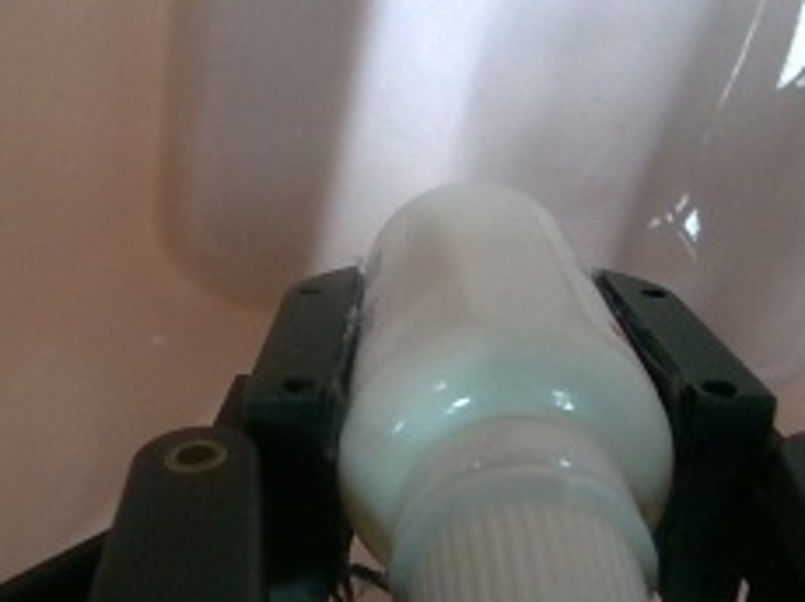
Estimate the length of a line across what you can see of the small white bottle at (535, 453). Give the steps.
Actual size ≈ 3.2 cm
Edges: (341, 453), (670, 453)
Apparent size = 670 - 341 = 329 px
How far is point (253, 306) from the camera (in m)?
0.17
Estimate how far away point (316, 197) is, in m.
0.15
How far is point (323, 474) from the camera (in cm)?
7.7
